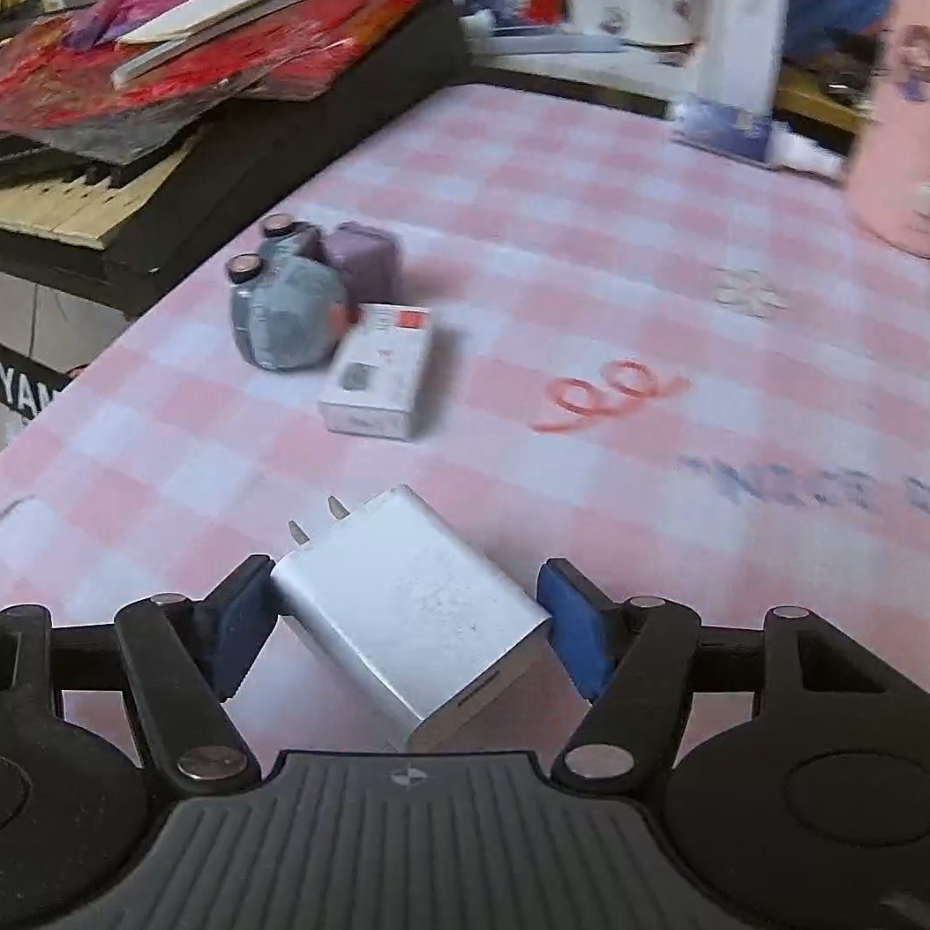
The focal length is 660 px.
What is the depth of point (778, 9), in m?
0.306
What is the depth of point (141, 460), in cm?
22.8
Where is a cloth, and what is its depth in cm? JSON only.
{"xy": [605, 226], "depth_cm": 31.2}
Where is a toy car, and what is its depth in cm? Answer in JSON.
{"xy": [288, 310], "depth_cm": 22.8}
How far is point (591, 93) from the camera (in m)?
0.451
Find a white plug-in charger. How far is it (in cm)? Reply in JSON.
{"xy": [407, 614], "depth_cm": 11.7}
